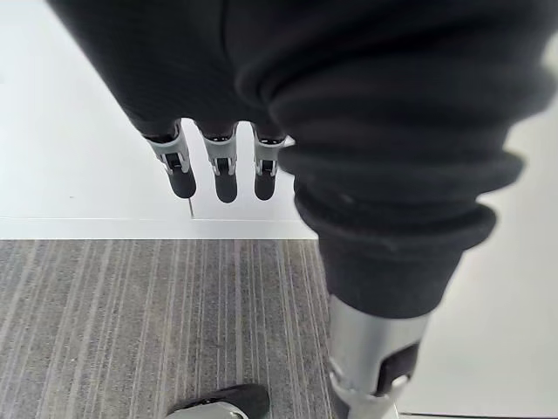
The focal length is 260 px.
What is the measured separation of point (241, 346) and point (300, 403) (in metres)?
0.157

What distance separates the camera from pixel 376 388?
0.092m

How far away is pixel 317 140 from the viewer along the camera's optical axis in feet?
0.198

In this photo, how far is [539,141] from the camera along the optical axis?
23.5cm

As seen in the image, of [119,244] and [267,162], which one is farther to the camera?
[119,244]

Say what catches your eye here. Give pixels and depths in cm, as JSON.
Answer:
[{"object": "floor", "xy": [131, 332], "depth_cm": 56.0}]

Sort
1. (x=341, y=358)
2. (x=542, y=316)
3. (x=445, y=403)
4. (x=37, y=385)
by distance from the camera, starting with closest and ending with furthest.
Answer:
(x=341, y=358) → (x=542, y=316) → (x=445, y=403) → (x=37, y=385)

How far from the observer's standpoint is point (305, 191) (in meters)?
0.077

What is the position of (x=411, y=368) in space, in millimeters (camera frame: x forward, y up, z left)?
(96, -55, -46)

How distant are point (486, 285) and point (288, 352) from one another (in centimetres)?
40.6

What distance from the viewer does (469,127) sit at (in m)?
0.050

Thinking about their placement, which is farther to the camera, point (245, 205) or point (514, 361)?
point (245, 205)

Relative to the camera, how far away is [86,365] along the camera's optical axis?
521 millimetres

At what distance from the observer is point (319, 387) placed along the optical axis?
530 mm

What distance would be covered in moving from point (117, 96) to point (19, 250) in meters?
0.799

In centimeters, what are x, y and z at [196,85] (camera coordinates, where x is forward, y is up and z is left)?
(6.6, 3.3, 2.2)

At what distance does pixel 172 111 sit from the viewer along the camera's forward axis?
3.03 inches

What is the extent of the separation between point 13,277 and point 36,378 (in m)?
0.235
